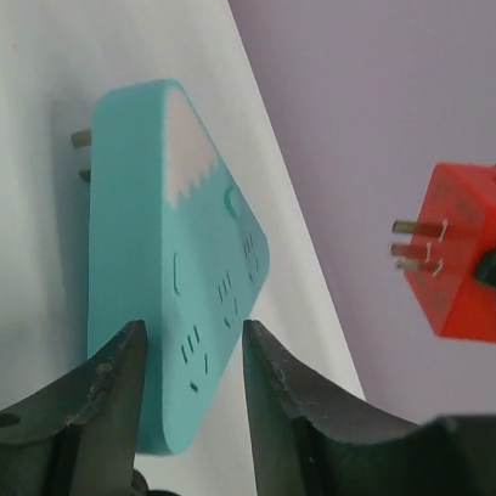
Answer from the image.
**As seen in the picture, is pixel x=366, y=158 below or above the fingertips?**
above

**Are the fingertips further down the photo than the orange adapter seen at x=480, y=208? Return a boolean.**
true

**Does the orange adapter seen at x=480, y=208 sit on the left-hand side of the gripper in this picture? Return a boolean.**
false

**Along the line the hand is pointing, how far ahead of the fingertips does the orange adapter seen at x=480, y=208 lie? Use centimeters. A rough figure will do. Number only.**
5

